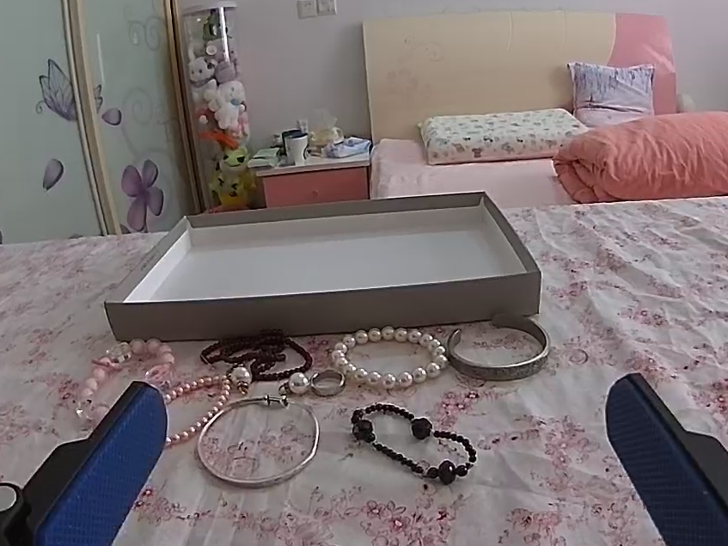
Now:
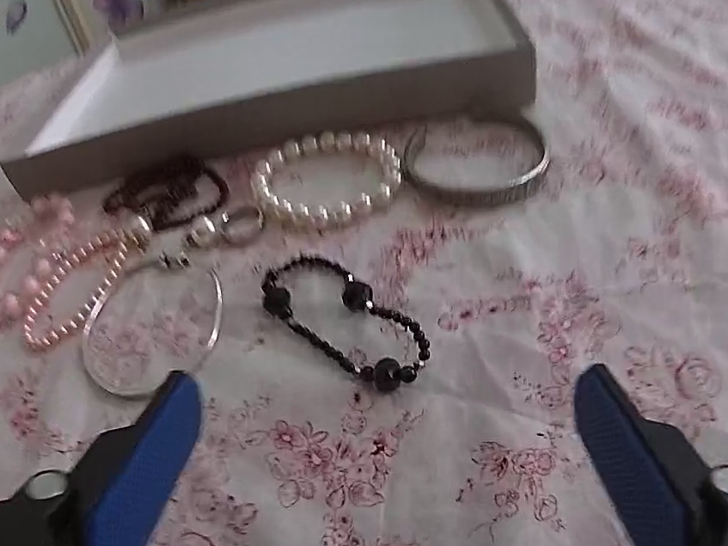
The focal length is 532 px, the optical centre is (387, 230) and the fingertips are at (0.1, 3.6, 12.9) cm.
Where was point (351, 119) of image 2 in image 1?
[404, 319]
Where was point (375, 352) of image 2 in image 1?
[437, 460]
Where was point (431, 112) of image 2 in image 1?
[463, 319]
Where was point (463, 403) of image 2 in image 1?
[498, 490]
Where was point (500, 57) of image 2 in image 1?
[514, 279]
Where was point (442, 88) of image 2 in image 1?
[470, 302]
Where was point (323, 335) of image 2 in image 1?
[398, 451]
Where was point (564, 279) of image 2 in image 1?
[560, 420]
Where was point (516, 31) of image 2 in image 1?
[527, 261]
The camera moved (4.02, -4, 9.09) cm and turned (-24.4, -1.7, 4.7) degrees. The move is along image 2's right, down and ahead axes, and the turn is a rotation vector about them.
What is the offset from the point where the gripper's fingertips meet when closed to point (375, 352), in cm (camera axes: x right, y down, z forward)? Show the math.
Match in image 1: (437, 460)
Lens distortion: too large to triangulate
Estimated depth ≈ 17.6 cm
Right of the camera = (x - centre x) · depth / focal length = (375 - 387) · 17.6 / 532 = -0.4 cm
Down from the camera = (y - centre y) · depth / focal length = (352 - 230) · 17.6 / 532 = 4.0 cm
Offset = (right, down, depth) - fingertips = (-0.4, 4.0, 17.6) - (0.1, 3.6, 12.9) = (-0.5, 0.4, 4.7) cm
If I closed now, would that point be between the fingertips? no
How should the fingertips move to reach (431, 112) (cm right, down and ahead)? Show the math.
Match in image 1: (463, 319)
Lens distortion: small
With the camera's turn undone = (463, 319) rotated by (24.4, 1.7, -4.7) degrees = (479, 81)
Shift in x = 479 - 431 = 48 px
Pixels from centre = 479 - 387 = 92 px
Depth = (focal length · move right - pixels from centre · move ahead) / shift = (532 · 4.02 - 92 · 9.09) / 48 = (2138.64 - 836.28) / 48 = 1302.36 / 48 = 27.1 cm
Right of the camera ≈ 2.3 cm
Down from the camera ≈ -6.2 cm
Offset = (right, down, depth) - fingertips = (2.3, -6.2, 27.1) - (0.1, 3.6, 12.9) = (2.2, -9.8, 14.2) cm
If I closed now, would that point be between the fingertips? no
